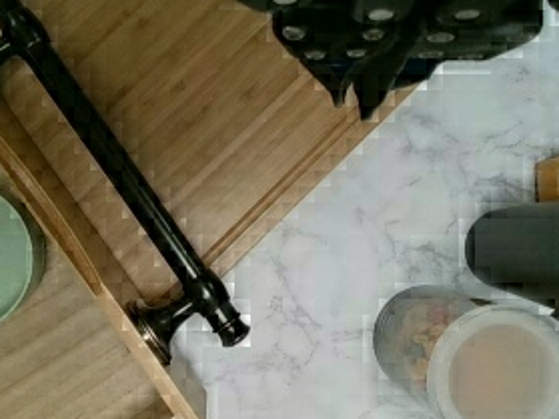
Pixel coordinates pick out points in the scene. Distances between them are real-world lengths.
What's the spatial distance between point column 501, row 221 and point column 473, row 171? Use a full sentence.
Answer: A straight line from point column 501, row 221 to point column 473, row 171 would be 7.5 cm long.
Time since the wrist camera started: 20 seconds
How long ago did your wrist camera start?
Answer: It started 20 seconds ago.
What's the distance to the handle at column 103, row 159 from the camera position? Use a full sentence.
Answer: The z-distance from the camera to the handle at column 103, row 159 is 43.9 cm.
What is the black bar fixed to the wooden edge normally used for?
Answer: It is a handle, normally used for gripping and pulling or lifting the thing it is attached to.
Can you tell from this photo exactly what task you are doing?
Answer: Not for certain, as my gripper is over a wooden surface and a marble-patterned one but isn't clearly holding anything.
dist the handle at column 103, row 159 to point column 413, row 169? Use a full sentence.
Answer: The real-world distance between the handle at column 103, row 159 and point column 413, row 169 is approximately 27.5 cm.
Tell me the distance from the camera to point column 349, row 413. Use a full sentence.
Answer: The estimated depth of point column 349, row 413 from the camera is 55.4 cm.
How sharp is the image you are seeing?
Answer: It is somewhat soft and low in resolution, with visible blocky compression marks.
